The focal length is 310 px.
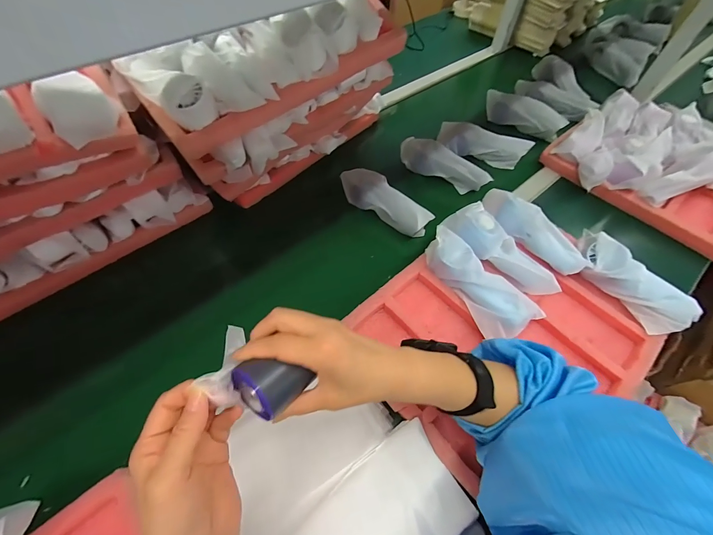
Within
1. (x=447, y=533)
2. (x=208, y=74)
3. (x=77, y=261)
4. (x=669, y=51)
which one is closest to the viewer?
(x=447, y=533)

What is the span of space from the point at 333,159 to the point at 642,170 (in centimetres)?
61.8

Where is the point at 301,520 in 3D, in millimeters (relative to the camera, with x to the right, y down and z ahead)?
(-58, 268, 331)

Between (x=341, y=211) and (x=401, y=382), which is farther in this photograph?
(x=341, y=211)

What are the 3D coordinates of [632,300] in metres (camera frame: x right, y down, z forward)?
(0.418, 0.051, 0.473)

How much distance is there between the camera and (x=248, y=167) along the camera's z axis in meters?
0.577

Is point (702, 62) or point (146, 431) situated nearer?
point (146, 431)

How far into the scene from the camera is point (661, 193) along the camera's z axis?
1.922 ft

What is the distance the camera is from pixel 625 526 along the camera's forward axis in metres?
0.169

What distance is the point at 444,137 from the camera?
720 millimetres

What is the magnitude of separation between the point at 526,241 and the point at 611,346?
0.645 ft

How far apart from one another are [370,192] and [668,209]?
1.872ft

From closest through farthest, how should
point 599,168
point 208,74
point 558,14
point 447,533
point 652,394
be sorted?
point 447,533, point 208,74, point 599,168, point 652,394, point 558,14

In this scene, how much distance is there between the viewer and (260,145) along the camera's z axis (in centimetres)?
52.0

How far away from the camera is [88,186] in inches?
17.74

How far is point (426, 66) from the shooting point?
94.6cm

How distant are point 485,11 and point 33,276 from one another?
4.576ft

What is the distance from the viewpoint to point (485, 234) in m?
0.490

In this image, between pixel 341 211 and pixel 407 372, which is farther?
pixel 341 211

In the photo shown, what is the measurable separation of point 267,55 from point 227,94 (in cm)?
8.8

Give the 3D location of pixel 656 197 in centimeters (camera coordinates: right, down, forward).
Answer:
(56.8, -13.3, 59.1)

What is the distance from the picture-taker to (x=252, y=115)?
473 mm

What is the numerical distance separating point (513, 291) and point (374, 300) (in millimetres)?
200
